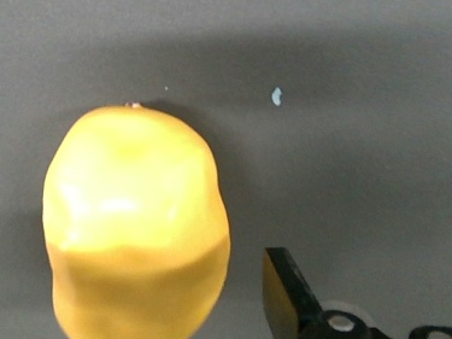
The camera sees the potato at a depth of 143 millimetres.
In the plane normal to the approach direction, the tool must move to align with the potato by 4 millimetres to the right and 25 millimetres up.
